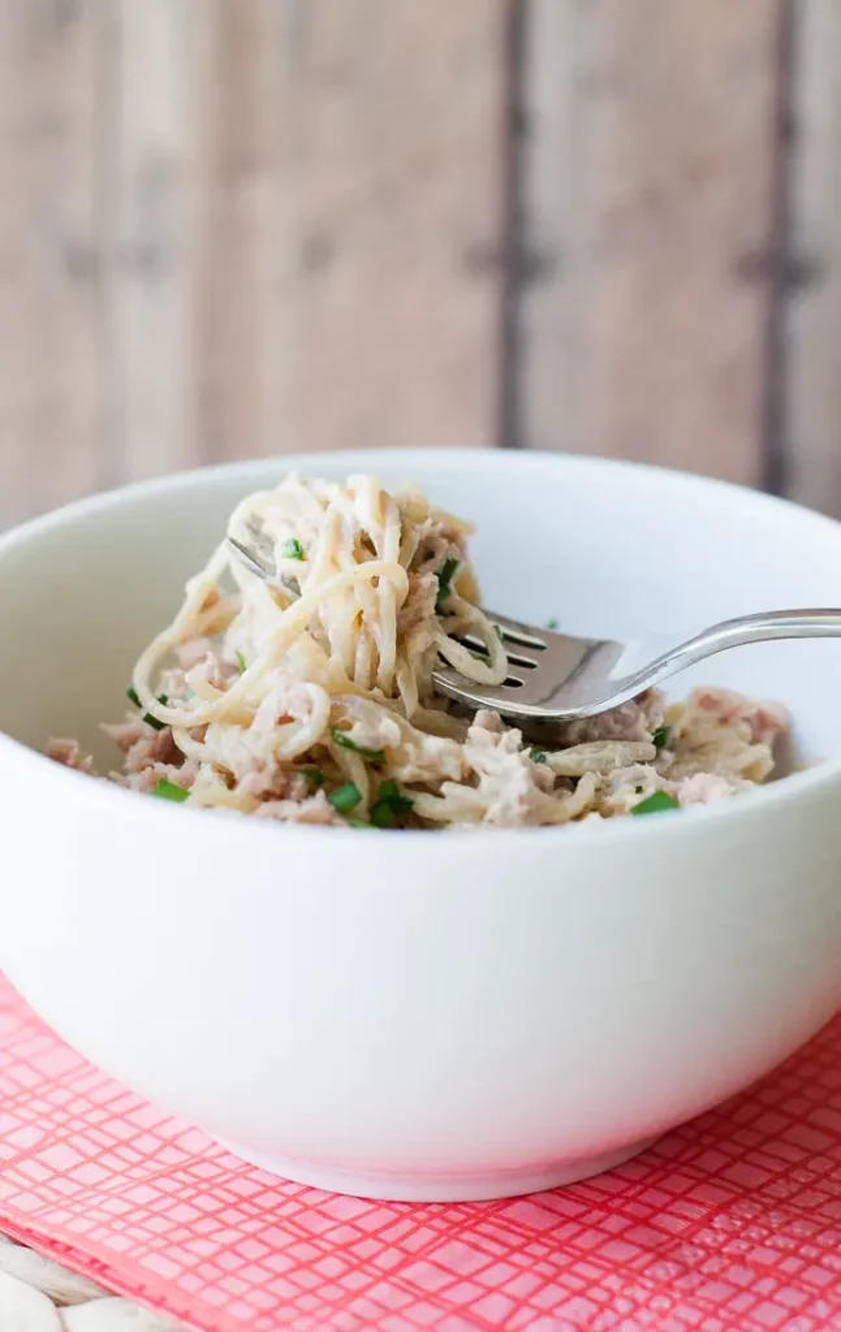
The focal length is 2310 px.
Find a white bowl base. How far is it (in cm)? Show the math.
Location: (440, 1183)
Opposite edges: (224, 1147), (656, 1140)
Apparent size = √((656 - 224)² + (1147 - 1140)²) = 432 px
True size ≈ 6.9 cm
Depth = focal length × true size / apparent size = 2310 × 6.9 / 432 = 36.9 cm
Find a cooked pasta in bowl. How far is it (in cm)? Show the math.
Location: (374, 699)
Opposite edges: (155, 640), (768, 773)
Apparent size = √((768 - 155)² + (773 - 640)²) = 627 px
True size ≈ 11.4 cm
Depth = focal length × true size / apparent size = 2310 × 11.4 / 627 = 42.0 cm
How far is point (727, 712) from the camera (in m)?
0.441
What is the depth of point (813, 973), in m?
0.355
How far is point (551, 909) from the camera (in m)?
0.330
